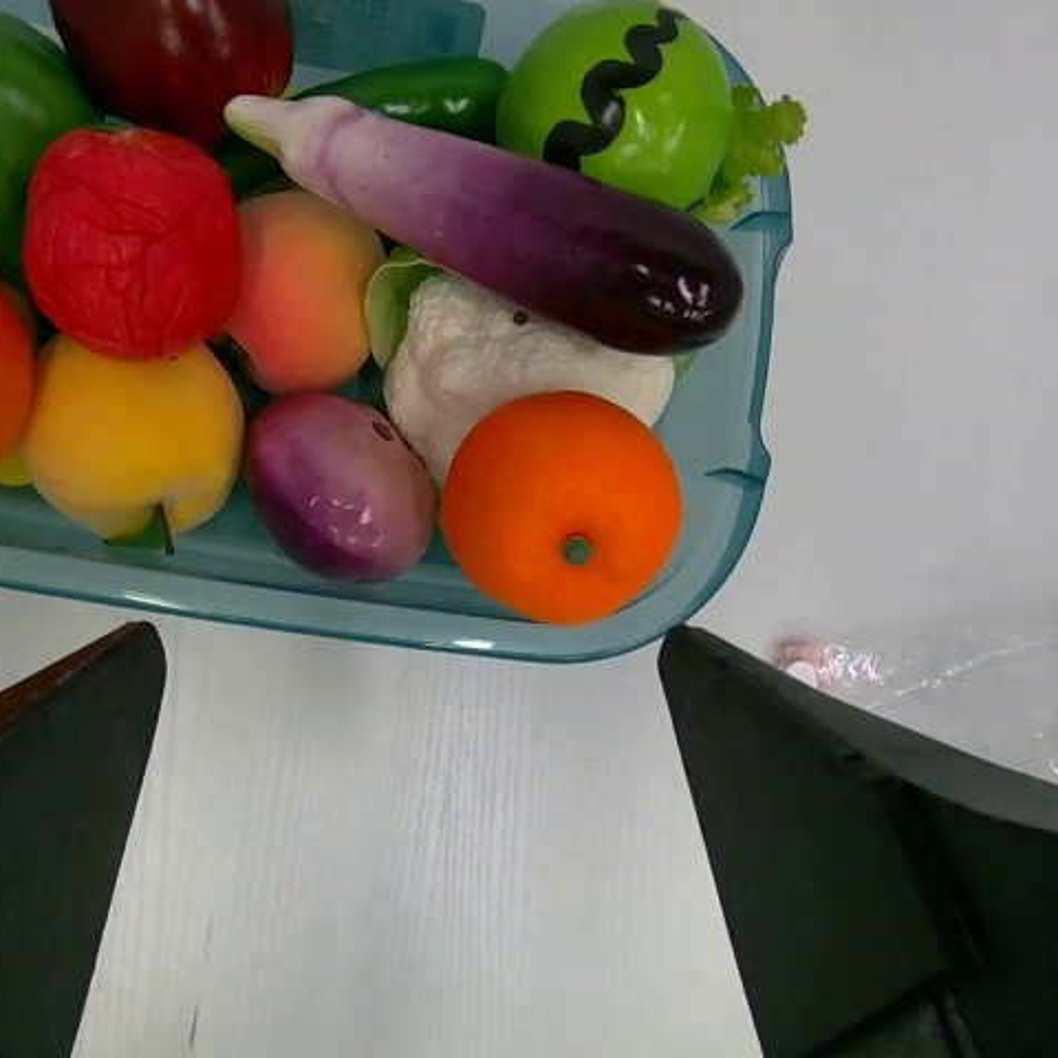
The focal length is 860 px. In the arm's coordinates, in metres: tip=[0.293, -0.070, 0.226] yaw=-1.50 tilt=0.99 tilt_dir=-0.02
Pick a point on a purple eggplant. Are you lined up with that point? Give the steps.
Purple eggplant: at (492, 217)
Spot straight below the gripper: (360, 641)
Offset right in the image ≈ 0.034 m
Offset up in the image ≈ 0.130 m
Image right, in the arm's axes = (cos(yaw), sin(yaw)) = (cos(-1.50), sin(-1.50)) = (0.071, -0.997)
Image up, in the arm's axes = (-sin(yaw), cos(yaw)) = (0.997, 0.071)
Move = offset right × image right + offset up × image up = 0.034 × (0.071, -0.997) + 0.130 × (0.997, 0.071) = (0.132, -0.025) m
Goal = tip + move = (0.293, -0.070) + (0.132, -0.025) = (0.425, -0.095) m
Distance to move = √(0.132² + (-0.025)²) = 0.134 m
Lined up (within 0.02 m)? 0.134 ≥ 0.02, so no
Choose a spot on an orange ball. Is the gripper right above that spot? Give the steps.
Orange ball: at (563, 503)
Spot straight below the gripper: (360, 641)
Offset right in the image ≈ 0.055 m
Offset up in the image ≈ 0.042 m
Image right, in the arm's axes = (cos(yaw), sin(yaw)) = (cos(-1.50), sin(-1.50)) = (0.071, -0.997)
Image up, in the arm's axes = (-sin(yaw), cos(yaw)) = (0.997, 0.071)
Move = offset right × image right + offset up × image up = 0.055 × (0.071, -0.997) + 0.042 × (0.997, 0.071) = (0.046, -0.052) m
Goal = tip + move = (0.293, -0.070) + (0.046, -0.052) = (0.339, -0.122) m
Distance to move = √(0.046² + (-0.052)²) = 0.069 m
Lined up (within 0.02 m)? 0.069 ≥ 0.02, so no
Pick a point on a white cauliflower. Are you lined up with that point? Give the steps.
White cauliflower: at (481, 364)
Spot straight below the gripper: (360, 641)
Offset right in the image ≈ 0.040 m
Offset up in the image ≈ 0.097 m
Image right, in the arm's axes = (cos(yaw), sin(yaw)) = (cos(-1.50), sin(-1.50)) = (0.071, -0.997)
Image up, in the arm's axes = (-sin(yaw), cos(yaw)) = (0.997, 0.071)
Move = offset right × image right + offset up × image up = 0.040 × (0.071, -0.997) + 0.097 × (0.997, 0.071) = (0.100, -0.033) m
Goal = tip + move = (0.293, -0.070) + (0.100, -0.033) = (0.393, -0.103) m
Distance to move = √(0.100² + (-0.033)²) = 0.105 m
Lined up (within 0.02 m)? 0.105 ≥ 0.02, so no
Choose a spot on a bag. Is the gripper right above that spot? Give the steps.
Bag: at (955, 673)
Spot straight below the gripper: (360, 641)
Offset right in the image ≈ 0.285 m
Offset up in the image ≈ -0.011 m
Image right, in the arm's axes = (cos(yaw), sin(yaw)) = (cos(-1.50), sin(-1.50)) = (0.071, -0.997)
Image up, in the arm's axes = (-sin(yaw), cos(yaw)) = (0.997, 0.071)
Move = offset right × image right + offset up × image up = 0.285 × (0.071, -0.997) + (-0.011) × (0.997, 0.071) = (0.009, -0.285) m
Goal = tip + move = (0.293, -0.070) + (0.009, -0.285) = (0.302, -0.355) m
Distance to move = √(0.009² + (-0.285)²) = 0.285 m
Lined up (within 0.02 m)? 0.285 ≥ 0.02, so no
